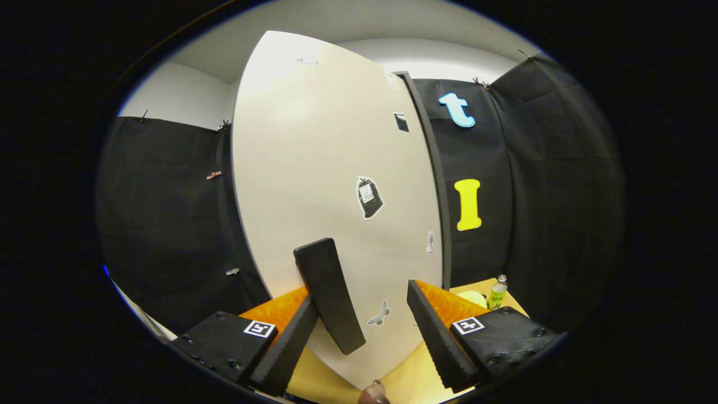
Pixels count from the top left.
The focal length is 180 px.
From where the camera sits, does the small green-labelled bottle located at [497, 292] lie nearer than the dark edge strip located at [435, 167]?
No
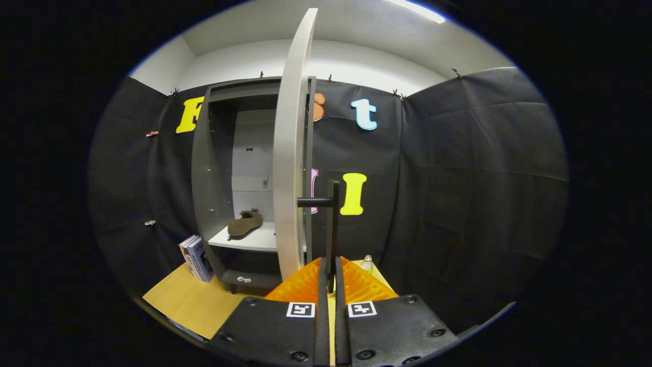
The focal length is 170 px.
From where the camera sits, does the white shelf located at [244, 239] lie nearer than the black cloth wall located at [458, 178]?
Yes
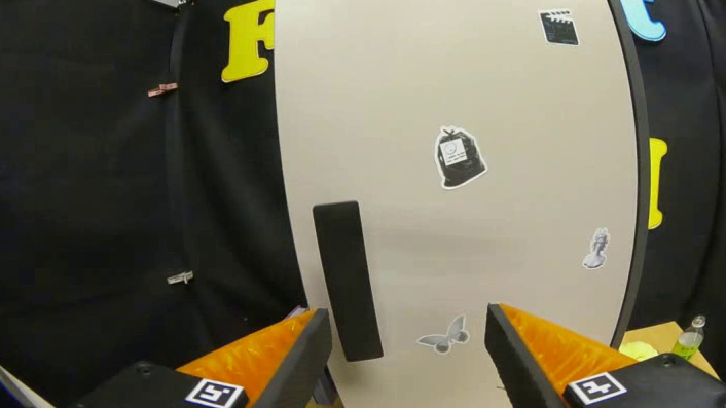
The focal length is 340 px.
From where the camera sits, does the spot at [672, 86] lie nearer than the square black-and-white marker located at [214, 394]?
No
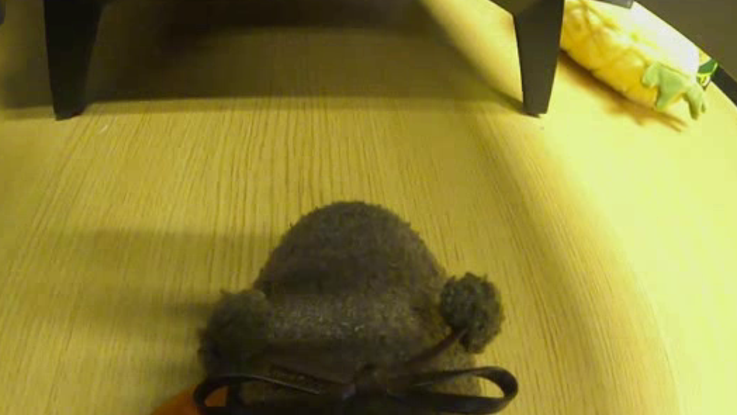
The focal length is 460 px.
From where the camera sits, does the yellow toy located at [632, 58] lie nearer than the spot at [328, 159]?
No
